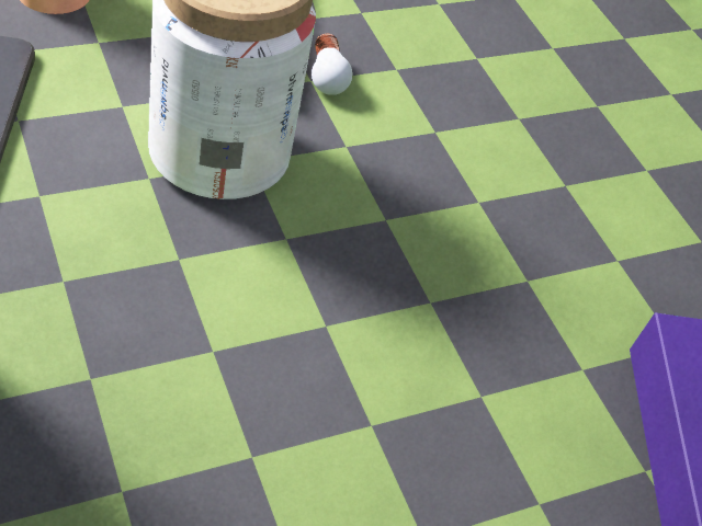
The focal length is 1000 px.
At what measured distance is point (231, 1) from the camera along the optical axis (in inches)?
16.87

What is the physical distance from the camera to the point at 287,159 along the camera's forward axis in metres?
0.52

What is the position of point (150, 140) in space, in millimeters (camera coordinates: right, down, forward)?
(-102, -63, 508)

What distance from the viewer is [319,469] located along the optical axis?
1.393 feet

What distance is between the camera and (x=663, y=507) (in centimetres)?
43.8

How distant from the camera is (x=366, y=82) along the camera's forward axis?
23.34 inches

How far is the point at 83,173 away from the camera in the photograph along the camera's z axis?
19.98 inches

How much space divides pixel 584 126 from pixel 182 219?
25.3 cm

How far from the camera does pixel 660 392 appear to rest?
1.494 ft

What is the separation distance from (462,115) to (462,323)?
0.15m

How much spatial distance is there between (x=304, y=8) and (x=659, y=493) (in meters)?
0.26

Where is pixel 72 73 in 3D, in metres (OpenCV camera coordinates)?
(-0.156, -0.106, 0.553)

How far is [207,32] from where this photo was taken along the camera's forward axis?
1.415 ft

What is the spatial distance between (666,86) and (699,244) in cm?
13.5
